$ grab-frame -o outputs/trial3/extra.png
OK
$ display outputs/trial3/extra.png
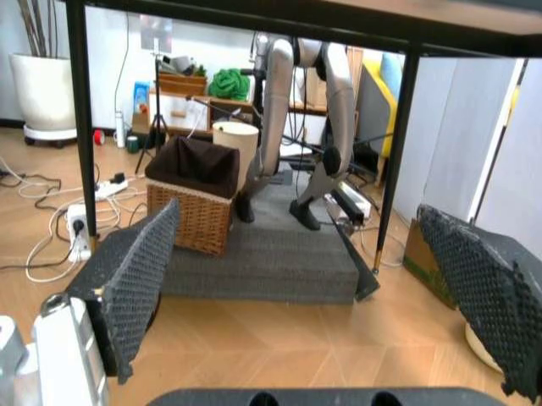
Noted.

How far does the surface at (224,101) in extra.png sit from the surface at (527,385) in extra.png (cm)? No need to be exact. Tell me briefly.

Close to 230 cm.

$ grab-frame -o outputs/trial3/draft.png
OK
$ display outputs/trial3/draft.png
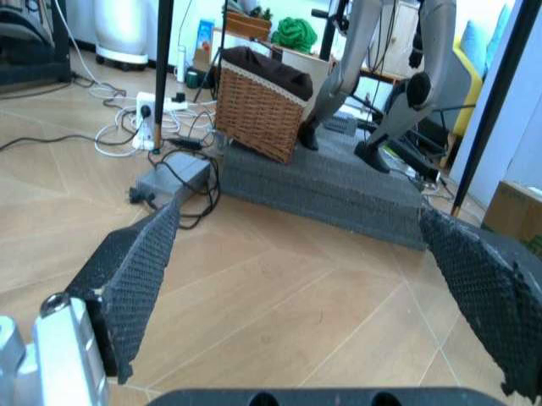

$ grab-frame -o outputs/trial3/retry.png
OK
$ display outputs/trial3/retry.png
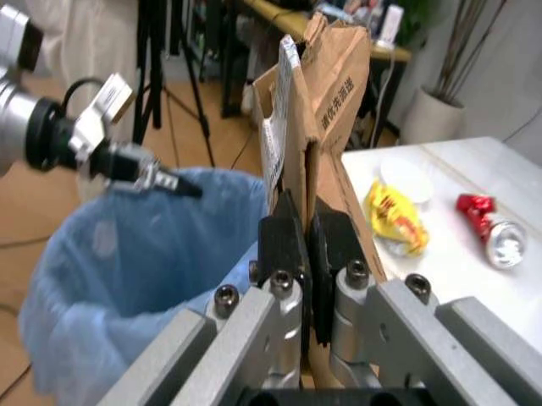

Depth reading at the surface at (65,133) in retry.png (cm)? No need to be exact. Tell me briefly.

Its depth is about 31 cm.

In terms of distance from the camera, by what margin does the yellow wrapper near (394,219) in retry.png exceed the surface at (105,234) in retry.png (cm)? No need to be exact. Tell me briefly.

Depth difference is 7 cm.

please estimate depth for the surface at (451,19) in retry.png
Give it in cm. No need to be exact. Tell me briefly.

I'd say 233 cm.

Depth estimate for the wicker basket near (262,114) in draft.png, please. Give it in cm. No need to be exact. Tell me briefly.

I'd estimate 94 cm.

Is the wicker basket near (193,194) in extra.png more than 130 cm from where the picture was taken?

nope

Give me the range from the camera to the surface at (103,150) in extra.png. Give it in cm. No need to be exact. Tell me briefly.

About 218 cm from the camera.

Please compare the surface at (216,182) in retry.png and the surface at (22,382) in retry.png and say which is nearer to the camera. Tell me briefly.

That's the surface at (216,182) in retry.png.

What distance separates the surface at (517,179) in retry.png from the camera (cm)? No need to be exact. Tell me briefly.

66 cm, roughly.

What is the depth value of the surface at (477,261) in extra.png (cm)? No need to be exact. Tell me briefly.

Somewhere near 9 cm.

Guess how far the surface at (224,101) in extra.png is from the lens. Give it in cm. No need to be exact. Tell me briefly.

The surface at (224,101) in extra.png sits about 223 cm away.

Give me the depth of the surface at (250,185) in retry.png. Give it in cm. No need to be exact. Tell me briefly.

About 36 cm.

